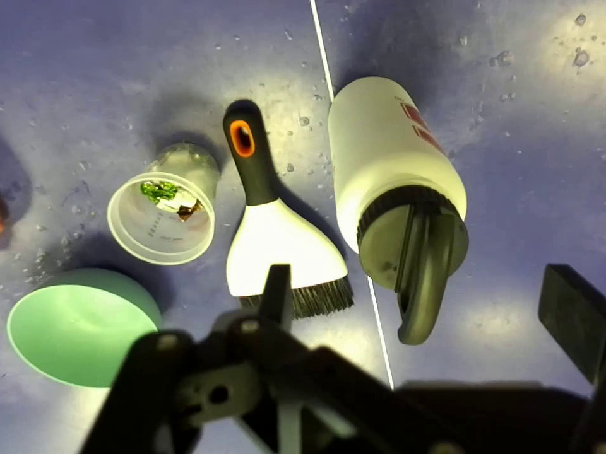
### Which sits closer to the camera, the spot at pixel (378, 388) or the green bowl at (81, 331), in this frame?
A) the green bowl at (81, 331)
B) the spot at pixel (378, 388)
B

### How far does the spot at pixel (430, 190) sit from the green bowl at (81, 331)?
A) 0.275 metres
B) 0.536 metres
B

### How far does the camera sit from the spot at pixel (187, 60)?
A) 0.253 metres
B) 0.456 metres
B

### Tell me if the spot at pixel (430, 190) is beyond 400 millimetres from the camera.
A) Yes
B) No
B

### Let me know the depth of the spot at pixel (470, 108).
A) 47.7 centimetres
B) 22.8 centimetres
A

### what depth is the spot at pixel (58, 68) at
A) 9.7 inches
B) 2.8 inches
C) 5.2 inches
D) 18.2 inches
D

